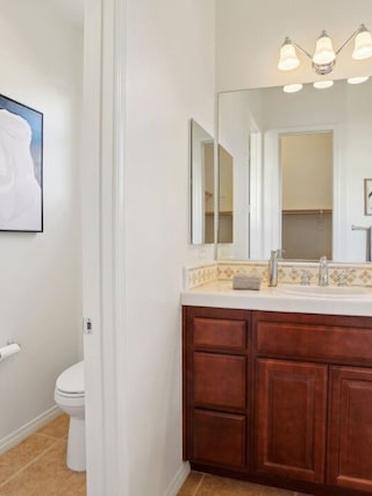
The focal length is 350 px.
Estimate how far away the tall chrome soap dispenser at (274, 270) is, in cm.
210.4
